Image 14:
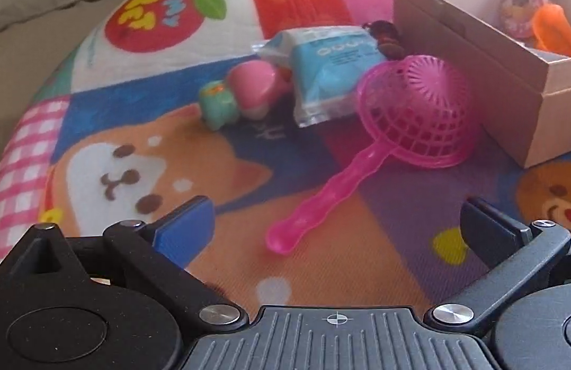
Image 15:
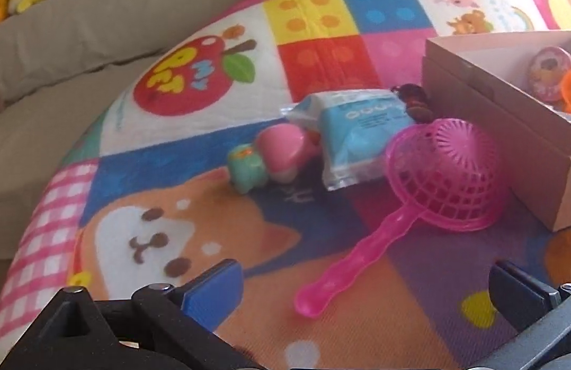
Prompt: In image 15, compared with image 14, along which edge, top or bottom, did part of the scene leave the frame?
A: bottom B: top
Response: A

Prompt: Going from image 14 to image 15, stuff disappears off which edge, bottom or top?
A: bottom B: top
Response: A

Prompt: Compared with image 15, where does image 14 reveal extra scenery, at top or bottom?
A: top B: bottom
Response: B

